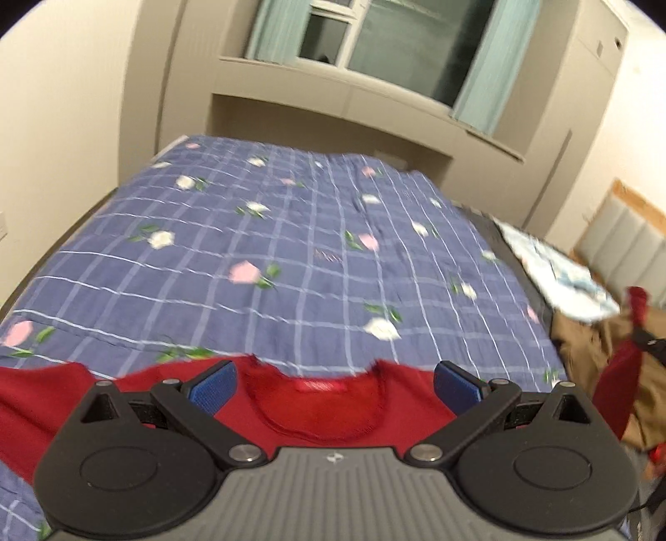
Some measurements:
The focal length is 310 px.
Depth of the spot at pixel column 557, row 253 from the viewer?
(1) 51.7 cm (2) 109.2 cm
(2) 109.2 cm
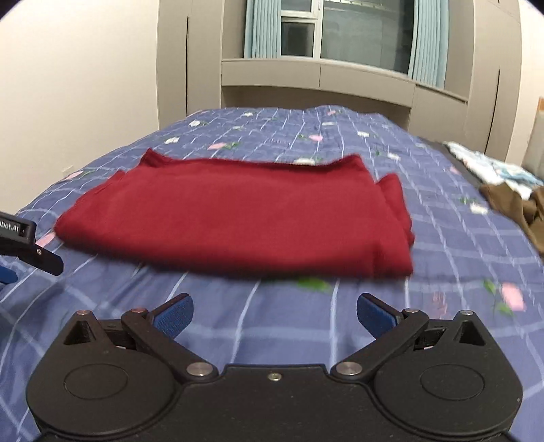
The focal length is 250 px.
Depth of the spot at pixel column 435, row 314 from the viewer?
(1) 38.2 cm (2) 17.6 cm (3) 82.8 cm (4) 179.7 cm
(2) 17.6 cm
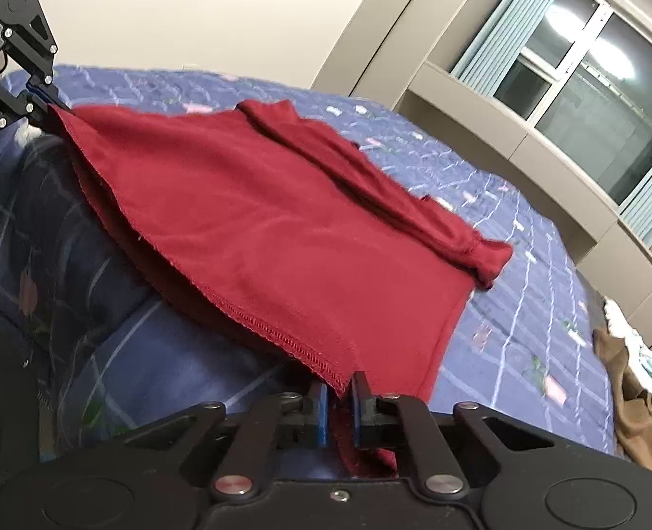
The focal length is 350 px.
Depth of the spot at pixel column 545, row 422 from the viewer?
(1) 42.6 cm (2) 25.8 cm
(2) 25.8 cm
